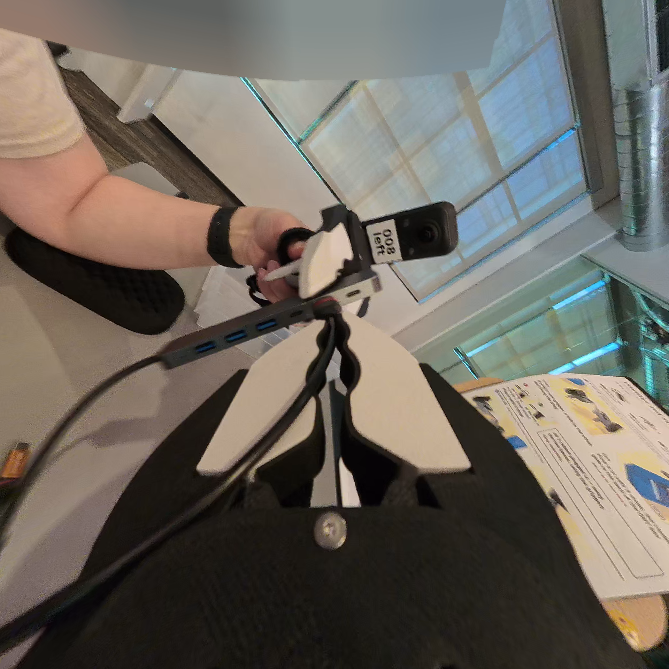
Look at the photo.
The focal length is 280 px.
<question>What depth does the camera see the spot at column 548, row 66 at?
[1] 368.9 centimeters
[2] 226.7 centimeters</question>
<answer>[2] 226.7 centimeters</answer>
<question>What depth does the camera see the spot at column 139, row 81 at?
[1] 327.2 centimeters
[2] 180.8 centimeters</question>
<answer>[2] 180.8 centimeters</answer>
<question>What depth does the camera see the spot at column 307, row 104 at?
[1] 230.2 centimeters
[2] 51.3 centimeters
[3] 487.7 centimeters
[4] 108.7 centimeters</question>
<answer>[1] 230.2 centimeters</answer>
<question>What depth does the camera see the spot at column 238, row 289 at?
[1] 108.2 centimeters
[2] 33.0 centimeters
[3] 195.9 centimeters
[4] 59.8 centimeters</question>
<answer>[4] 59.8 centimeters</answer>
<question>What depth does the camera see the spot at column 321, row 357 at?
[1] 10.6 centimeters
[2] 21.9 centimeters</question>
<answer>[1] 10.6 centimeters</answer>
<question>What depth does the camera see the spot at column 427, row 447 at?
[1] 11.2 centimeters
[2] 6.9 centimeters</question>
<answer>[2] 6.9 centimeters</answer>
